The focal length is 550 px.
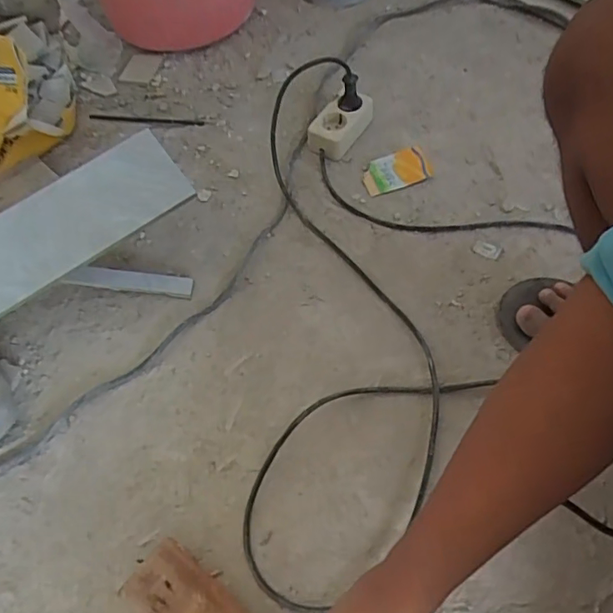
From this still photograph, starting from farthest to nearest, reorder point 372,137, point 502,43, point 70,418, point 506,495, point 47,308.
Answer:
point 502,43
point 372,137
point 47,308
point 70,418
point 506,495

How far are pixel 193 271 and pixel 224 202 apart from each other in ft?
0.396

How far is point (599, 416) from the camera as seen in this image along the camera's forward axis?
1.009ft

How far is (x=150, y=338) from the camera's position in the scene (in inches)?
27.00

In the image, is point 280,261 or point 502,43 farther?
point 502,43

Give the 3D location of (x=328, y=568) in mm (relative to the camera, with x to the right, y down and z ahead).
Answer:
(22, 261, 544)

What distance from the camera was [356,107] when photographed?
2.650 ft

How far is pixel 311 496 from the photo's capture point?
57.6cm

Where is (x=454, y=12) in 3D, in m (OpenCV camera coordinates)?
(0.254, -0.506, 0.940)

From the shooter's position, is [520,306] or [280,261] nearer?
[520,306]

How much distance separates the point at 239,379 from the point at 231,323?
7.7 centimetres

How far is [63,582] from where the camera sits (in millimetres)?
550

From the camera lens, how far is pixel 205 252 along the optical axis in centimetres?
73.6

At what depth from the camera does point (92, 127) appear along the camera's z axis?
88.4 cm

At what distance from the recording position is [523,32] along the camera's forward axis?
89.9cm

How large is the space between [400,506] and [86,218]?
0.477 metres

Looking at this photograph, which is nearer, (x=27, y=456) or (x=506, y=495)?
(x=506, y=495)

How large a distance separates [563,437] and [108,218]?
0.534 meters

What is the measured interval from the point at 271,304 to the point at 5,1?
830 millimetres

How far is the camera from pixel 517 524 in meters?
0.335

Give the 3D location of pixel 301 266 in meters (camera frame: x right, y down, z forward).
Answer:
(-0.007, -0.052, 0.721)

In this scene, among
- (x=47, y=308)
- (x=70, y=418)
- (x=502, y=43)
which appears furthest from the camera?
(x=502, y=43)

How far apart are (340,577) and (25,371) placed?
1.445 ft
